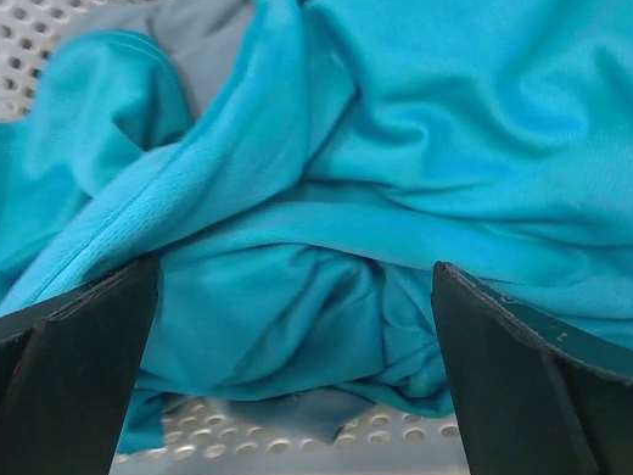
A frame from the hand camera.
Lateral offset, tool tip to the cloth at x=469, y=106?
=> Approximately 5.8 cm to the right.
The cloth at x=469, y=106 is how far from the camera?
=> Roughly 15.9 cm.
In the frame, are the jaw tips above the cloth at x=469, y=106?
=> No.
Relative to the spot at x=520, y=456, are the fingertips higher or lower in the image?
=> In the image, the fingertips appear higher than the spot at x=520, y=456.
